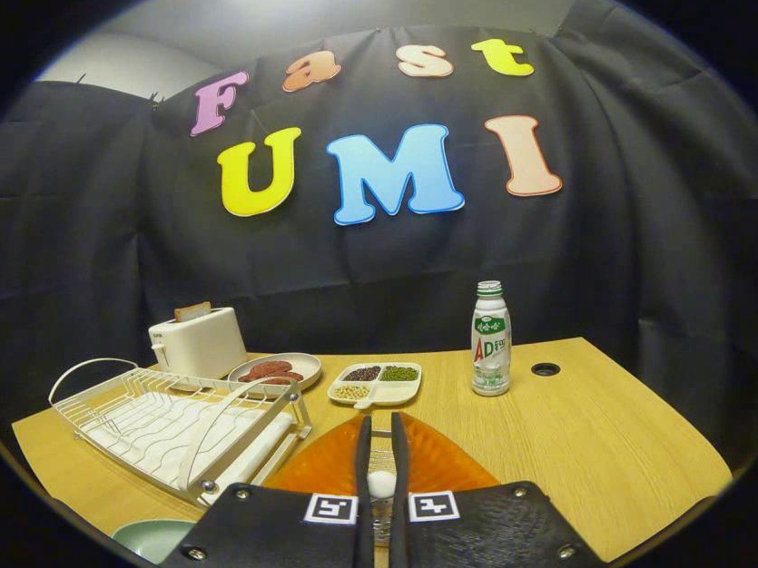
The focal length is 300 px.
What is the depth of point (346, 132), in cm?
68.5
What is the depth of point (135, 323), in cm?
76.6
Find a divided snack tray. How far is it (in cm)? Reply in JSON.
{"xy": [390, 392], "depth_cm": 45.5}
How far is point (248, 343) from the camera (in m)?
0.820
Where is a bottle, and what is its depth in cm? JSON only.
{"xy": [491, 317], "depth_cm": 39.4}
